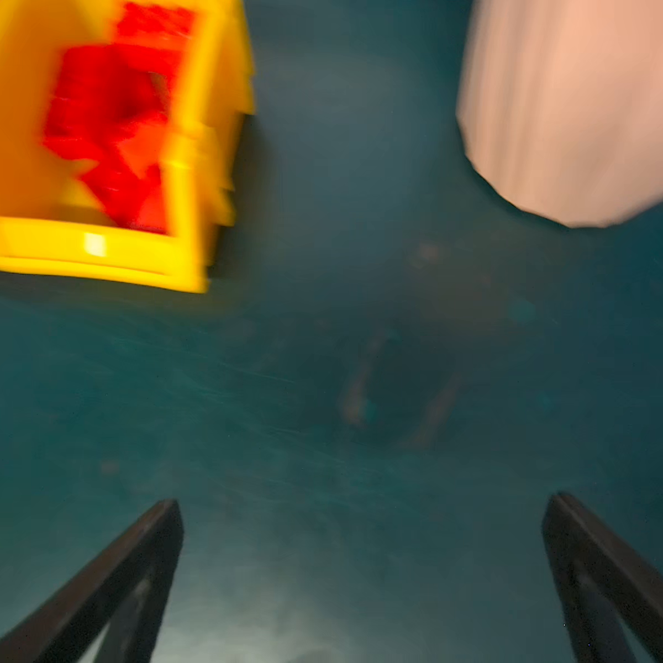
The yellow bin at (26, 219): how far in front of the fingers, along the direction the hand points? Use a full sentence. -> The approach depth from the fingertips to the yellow bin is about 5.3 inches.
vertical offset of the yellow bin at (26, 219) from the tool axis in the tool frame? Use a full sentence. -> The up/down offset of the yellow bin at (26, 219) from the tool axis, in the tool frame, is 1.8 inches up.
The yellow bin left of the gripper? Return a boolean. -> true
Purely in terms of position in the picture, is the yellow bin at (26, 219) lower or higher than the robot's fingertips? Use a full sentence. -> In the picture, the yellow bin at (26, 219) appears higher than the robot's fingertips.
